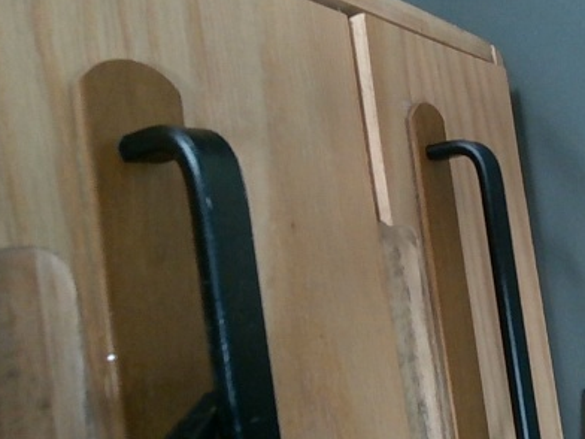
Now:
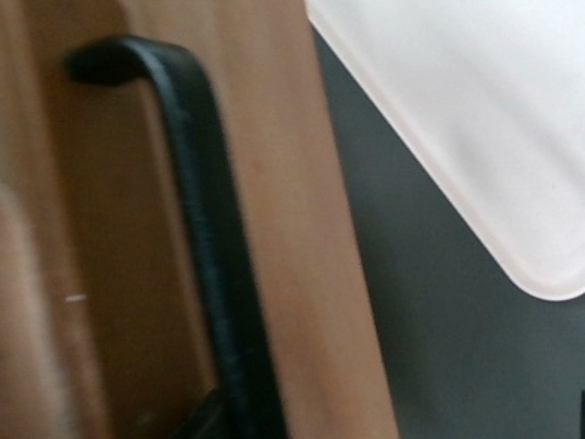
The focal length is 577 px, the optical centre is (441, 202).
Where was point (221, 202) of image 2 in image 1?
moved
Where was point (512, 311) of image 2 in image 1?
out of view
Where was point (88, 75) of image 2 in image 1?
moved
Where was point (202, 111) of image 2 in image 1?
moved
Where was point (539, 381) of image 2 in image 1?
out of view
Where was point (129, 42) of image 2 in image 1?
moved
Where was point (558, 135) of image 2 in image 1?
out of view
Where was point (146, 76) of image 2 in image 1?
moved
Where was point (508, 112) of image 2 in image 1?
out of view
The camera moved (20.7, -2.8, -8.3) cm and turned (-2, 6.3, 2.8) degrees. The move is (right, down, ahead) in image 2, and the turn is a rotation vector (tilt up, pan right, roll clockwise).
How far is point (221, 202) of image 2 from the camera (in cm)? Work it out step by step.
Same point in image 1: it moved, so can't triangulate
Depth by eye ≈ 13.9 cm
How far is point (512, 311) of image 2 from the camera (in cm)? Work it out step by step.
Same point in image 1: out of view, so can't triangulate
Depth by eye ≈ 37.7 cm
